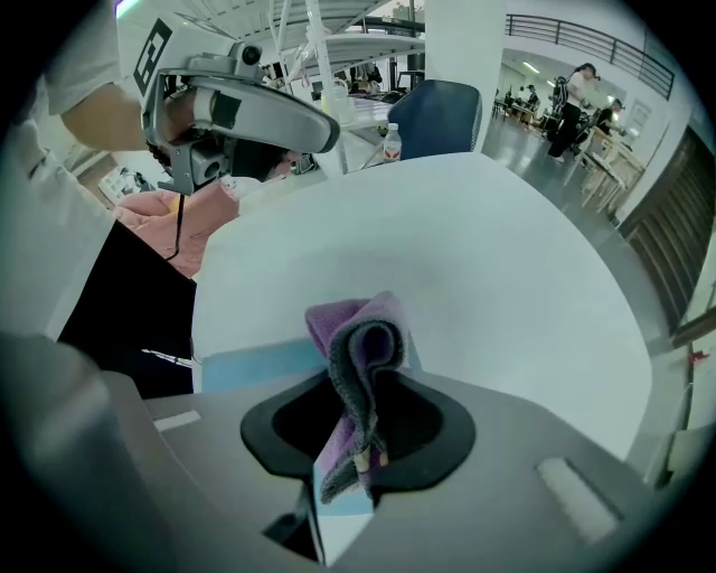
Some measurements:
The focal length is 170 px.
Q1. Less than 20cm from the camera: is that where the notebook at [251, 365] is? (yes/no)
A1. yes

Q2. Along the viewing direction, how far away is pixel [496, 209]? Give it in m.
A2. 0.200m, roughly.

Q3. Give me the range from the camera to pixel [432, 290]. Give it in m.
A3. Around 0.157m.

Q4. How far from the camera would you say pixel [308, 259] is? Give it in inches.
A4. I'd say 7.5in.

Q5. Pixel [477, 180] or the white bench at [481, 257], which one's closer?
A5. The white bench at [481, 257] sits closer.

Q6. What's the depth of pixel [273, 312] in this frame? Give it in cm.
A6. Somewhere near 16.3cm.

